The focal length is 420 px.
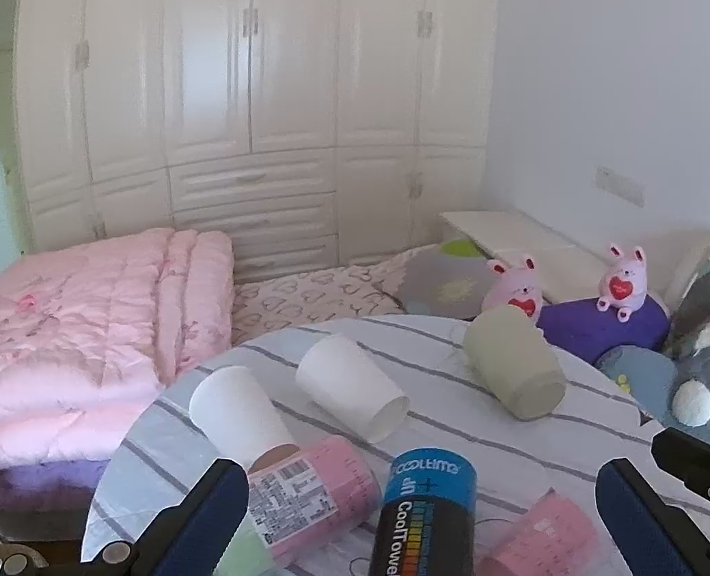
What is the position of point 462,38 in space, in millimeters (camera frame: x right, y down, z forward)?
(472, -1249, 1768)

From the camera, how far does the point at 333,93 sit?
1.795 m

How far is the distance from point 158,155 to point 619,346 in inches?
74.52

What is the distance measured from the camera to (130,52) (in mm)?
1473

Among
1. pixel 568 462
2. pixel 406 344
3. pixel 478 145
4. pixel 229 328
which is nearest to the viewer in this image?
pixel 568 462

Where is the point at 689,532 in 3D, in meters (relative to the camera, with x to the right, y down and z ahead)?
(0.067, 0.049, 0.054)

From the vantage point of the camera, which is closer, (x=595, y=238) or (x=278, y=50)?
(x=595, y=238)

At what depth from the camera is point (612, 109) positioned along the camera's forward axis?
46.50 inches

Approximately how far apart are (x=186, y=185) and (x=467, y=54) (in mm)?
1461

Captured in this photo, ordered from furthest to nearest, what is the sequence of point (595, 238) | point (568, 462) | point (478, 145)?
point (478, 145)
point (595, 238)
point (568, 462)

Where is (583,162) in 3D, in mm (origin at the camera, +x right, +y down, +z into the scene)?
(837, -506, 1381)

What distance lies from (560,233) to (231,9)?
172.5 cm

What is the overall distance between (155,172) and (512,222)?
160.5cm

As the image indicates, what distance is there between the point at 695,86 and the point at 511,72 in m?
1.023

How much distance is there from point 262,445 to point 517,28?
6.715ft

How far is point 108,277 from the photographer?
3.582 ft

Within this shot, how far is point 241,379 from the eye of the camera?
1.104 feet

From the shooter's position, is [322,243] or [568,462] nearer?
[568,462]

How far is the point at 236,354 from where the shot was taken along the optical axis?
47.1cm

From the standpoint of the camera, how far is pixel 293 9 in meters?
1.574

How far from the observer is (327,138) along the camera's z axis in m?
1.877

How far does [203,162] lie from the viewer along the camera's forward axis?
5.863 ft

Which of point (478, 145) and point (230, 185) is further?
point (478, 145)
